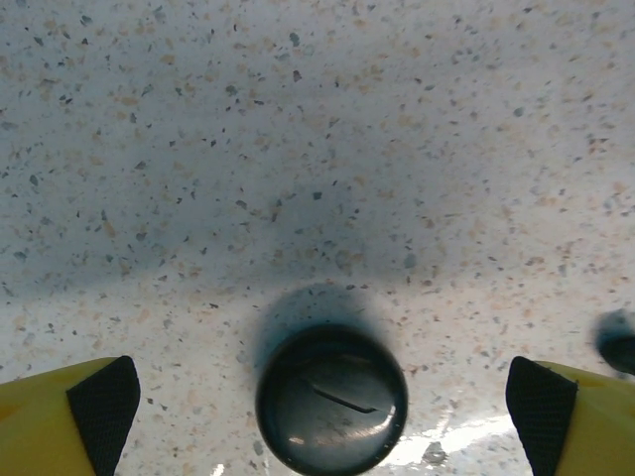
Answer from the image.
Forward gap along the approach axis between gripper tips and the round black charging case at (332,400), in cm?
The round black charging case at (332,400) is 1.4 centimetres ahead.

